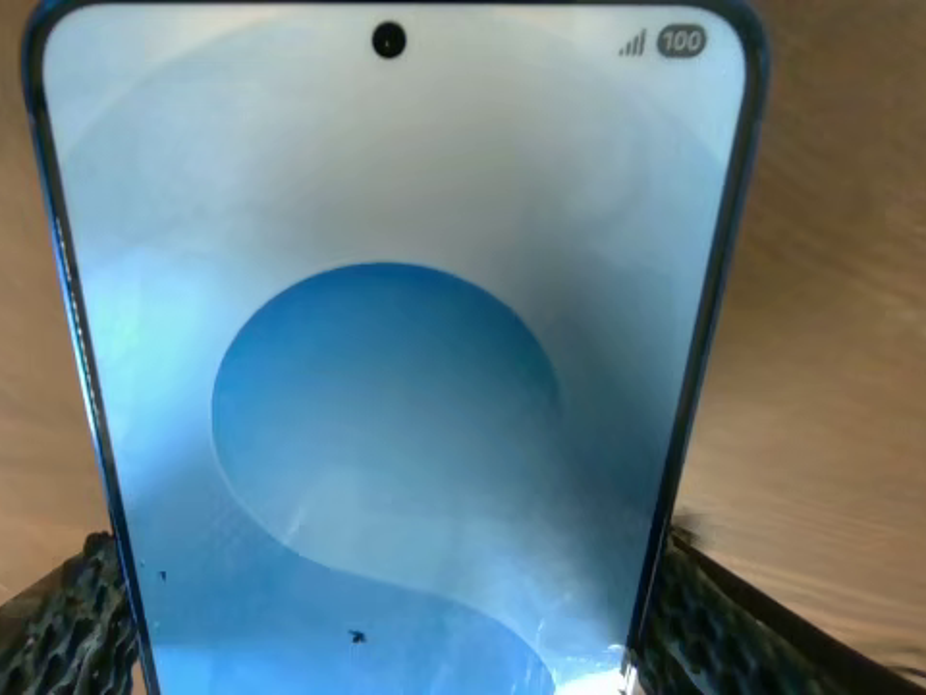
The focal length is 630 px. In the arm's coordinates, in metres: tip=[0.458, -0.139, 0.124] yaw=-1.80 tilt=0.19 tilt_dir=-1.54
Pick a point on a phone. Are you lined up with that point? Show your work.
Phone: pixel (394, 199)
Where the gripper would land: (386, 570)
Error right in the picture ≈ -0.001 m
Error up in the picture ≈ 0.057 m
Picture right, in the arm's axes = (cos(yaw), sin(yaw)) = (cos(-1.80), sin(-1.80)) = (-0.227, -0.974)
Picture up, in the arm's axes = (-sin(yaw), cos(yaw)) = (0.974, -0.227)
Move = error right × picture right + error up × picture up = -0.001 × (-0.227, -0.974) + 0.057 × (0.974, -0.227) = (0.056, -0.012) m
Target = tip + move = (0.458, -0.139) + (0.056, -0.012) = (0.514, -0.151) m
Length of the move = √(0.056² + (-0.012)²) = 0.057 m
Lined up (within 0.02 m)? 0.057 ≥ 0.02, so no
